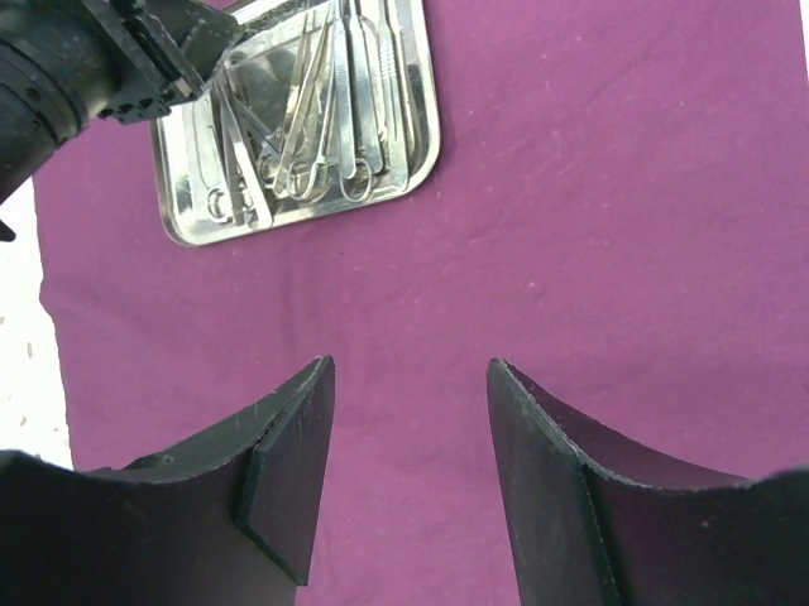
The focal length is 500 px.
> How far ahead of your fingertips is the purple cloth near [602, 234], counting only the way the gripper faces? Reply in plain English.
Looking down the gripper's axis, the fingertips are behind the purple cloth near [602, 234] by 12.0 cm.
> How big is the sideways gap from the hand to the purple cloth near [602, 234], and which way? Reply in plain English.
The left/right gap between the gripper fingers and the purple cloth near [602, 234] measures 10.2 cm right.
